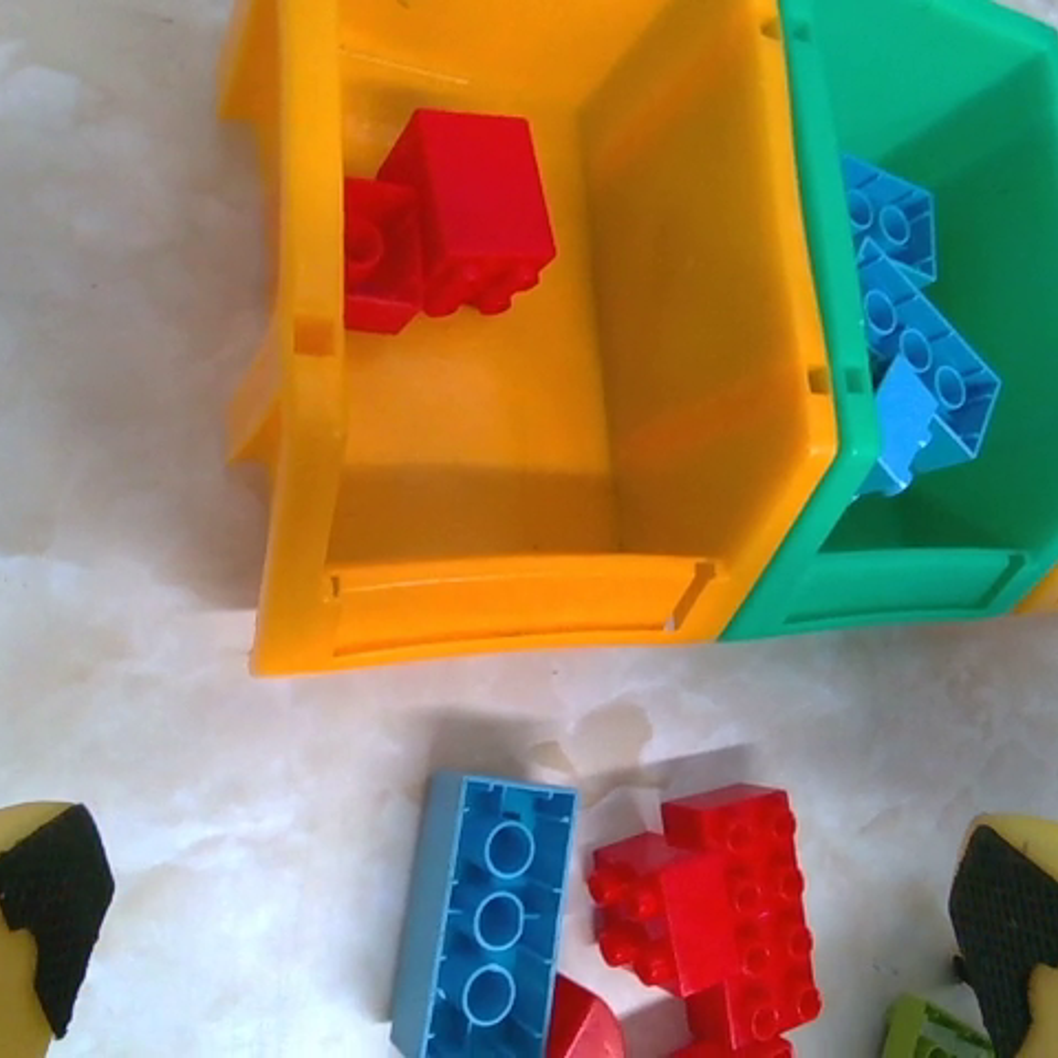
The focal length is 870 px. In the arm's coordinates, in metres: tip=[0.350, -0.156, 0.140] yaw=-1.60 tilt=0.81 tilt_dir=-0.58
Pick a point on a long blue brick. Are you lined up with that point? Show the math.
Long blue brick: pixel (486, 970)
Where the gripper would land if lowered straight down: (264, 779)
Gap right in the image ≈ 0.049 m
Gap up in the image ≈ -0.044 m
Image right, in the arm's axes = (cos(yaw), sin(yaw)) = (cos(-1.60), sin(-1.60)) = (-0.029, -1.000)
Image up, in the arm's axes = (-sin(yaw), cos(yaw)) = (1.000, -0.029)
Move = gap right × image right + gap up × image up = 0.049 × (-0.029, -1.000) + (-0.044) × (1.000, -0.029) = (-0.045, -0.048) m
New position = tip + move = (0.350, -0.156) + (-0.045, -0.048) = (0.305, -0.204) m
Length of the move = √((-0.045)² + (-0.048)²) = 0.066 m
Lined up (within 0.02 m)? 0.066 ≥ 0.02, so no
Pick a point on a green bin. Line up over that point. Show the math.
Green bin: pixel (909, 587)
Where the gripper would land if lowered straight down: (264, 779)
Gap right in the image ≈ 0.169 m
Gap up in the image ≈ 0.053 m
Image right, in the arm's axes = (cos(yaw), sin(yaw)) = (cos(-1.60), sin(-1.60)) = (-0.029, -1.000)
Image up, in the arm's axes = (-sin(yaw), cos(yaw)) = (1.000, -0.029)
Move = gap right × image right + gap up × image up = 0.169 × (-0.029, -1.000) + 0.053 × (1.000, -0.029) = (0.048, -0.171) m
New position = tip + move = (0.350, -0.156) + (0.048, -0.171) = (0.398, -0.327) m
Length of the move = √(0.048² + (-0.171)²) = 0.178 m
Lined up already (within 0.02 m)? 0.178 ≥ 0.02, so no
